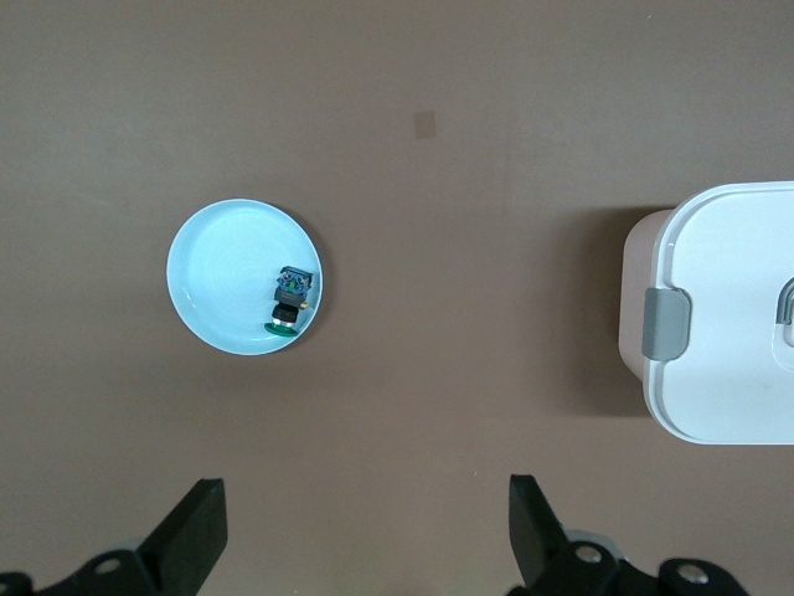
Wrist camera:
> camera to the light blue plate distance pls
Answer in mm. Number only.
575
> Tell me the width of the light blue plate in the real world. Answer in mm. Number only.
183
